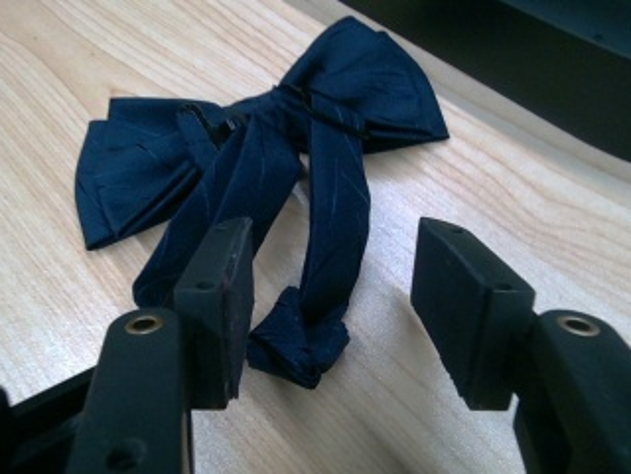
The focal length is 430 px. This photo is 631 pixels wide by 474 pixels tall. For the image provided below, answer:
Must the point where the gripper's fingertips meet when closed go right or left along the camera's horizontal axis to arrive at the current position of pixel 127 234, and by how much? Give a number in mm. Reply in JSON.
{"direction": "left", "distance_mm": 61}

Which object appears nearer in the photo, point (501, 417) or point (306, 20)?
point (501, 417)

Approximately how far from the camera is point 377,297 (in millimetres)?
116

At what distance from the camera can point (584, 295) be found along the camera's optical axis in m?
0.114

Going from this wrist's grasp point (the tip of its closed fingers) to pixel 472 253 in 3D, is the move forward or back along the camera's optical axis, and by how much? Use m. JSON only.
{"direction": "back", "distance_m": 0.032}

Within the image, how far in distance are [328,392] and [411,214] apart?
0.056 m

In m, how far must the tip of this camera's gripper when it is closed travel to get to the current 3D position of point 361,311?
0.015

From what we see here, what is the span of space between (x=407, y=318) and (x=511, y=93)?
86 millimetres

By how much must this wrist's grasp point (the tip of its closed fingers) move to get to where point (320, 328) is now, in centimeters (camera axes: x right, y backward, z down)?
(-0.3, 0.7, 1.6)

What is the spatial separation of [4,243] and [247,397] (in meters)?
0.091

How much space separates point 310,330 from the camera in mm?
101

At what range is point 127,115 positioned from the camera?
139 millimetres

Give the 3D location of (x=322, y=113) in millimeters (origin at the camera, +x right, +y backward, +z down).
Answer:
(2, -105, -30)

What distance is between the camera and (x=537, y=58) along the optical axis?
12.9 centimetres

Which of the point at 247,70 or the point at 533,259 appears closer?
the point at 533,259

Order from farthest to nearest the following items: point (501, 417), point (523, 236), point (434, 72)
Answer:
point (434, 72)
point (523, 236)
point (501, 417)

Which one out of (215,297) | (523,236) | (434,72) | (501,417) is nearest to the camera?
(215,297)

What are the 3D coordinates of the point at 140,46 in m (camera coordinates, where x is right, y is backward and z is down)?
(-0.071, -0.169, -0.077)

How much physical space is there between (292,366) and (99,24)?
0.553ft

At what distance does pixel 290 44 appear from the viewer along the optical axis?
0.165 m

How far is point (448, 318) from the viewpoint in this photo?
8.3cm

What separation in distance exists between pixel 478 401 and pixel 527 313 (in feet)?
0.061

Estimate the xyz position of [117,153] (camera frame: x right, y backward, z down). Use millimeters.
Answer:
(-61, -129, -26)

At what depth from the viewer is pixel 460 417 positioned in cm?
10.2

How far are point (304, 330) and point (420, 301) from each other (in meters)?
0.032

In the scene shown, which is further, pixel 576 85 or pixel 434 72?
pixel 434 72

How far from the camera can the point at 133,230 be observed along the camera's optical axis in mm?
126
